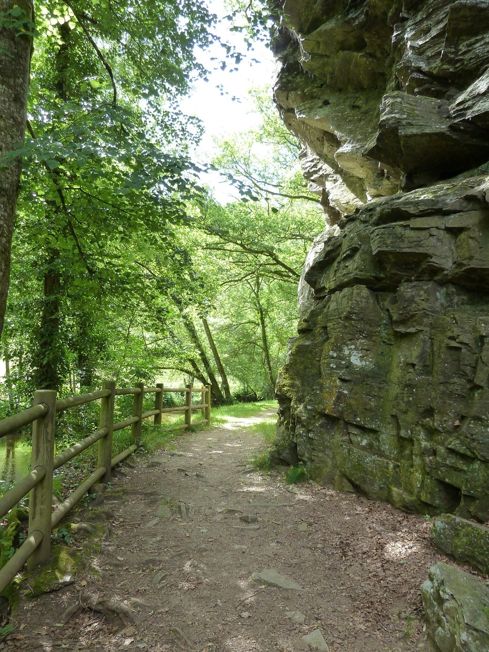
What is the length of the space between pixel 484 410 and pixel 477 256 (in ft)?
6.26

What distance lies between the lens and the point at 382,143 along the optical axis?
668 centimetres

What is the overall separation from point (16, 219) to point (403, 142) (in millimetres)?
7231

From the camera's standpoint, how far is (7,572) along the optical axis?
2709mm

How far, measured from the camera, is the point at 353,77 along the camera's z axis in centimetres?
911

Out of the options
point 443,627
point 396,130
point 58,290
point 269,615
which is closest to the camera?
point 443,627

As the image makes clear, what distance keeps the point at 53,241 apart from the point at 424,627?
24.9 feet

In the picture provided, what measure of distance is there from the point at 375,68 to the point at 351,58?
649 millimetres

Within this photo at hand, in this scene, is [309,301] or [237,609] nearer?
[237,609]

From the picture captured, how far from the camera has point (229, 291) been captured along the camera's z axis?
2117 cm

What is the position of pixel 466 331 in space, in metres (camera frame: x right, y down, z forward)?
(2.65, 0.07, 4.57)

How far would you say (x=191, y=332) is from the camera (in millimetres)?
17906

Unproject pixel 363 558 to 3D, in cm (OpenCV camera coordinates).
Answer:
(116, 227, 374)

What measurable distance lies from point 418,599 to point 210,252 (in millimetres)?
14761

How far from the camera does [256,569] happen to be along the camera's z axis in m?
3.68

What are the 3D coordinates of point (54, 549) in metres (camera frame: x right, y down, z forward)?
(-1.73, 2.03, 3.48)

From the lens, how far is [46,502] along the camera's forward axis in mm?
3344

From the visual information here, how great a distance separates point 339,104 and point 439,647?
1013 centimetres

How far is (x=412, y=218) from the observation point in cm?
543

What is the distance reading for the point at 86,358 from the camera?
9.88 m

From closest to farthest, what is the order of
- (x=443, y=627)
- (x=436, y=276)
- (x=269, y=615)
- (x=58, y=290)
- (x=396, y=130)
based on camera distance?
1. (x=443, y=627)
2. (x=269, y=615)
3. (x=436, y=276)
4. (x=396, y=130)
5. (x=58, y=290)

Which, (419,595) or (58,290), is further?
(58,290)

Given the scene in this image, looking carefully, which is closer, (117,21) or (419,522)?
(419,522)
